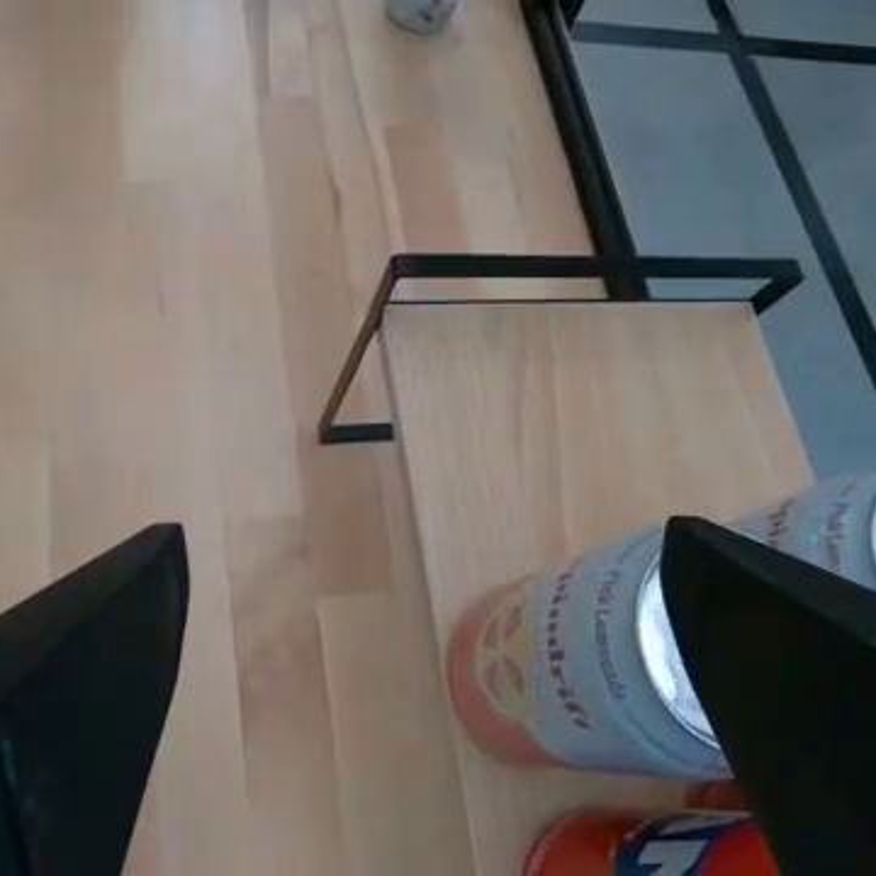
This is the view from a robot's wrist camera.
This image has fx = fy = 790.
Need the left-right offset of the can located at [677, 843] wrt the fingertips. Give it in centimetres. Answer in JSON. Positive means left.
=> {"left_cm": -7.8}
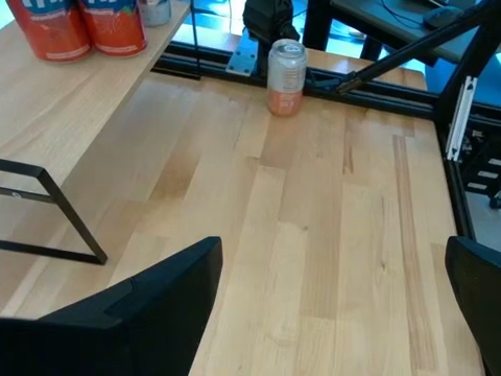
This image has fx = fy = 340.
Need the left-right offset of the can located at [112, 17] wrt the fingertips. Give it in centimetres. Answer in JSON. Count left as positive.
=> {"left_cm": 23.3}
